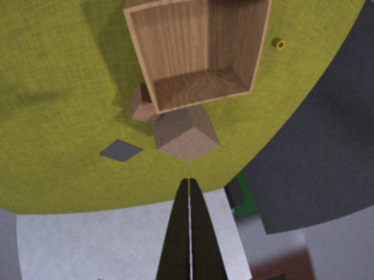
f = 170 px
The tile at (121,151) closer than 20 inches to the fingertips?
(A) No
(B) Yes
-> B
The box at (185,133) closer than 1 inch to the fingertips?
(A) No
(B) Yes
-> A
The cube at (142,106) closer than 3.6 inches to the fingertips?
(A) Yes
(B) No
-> B
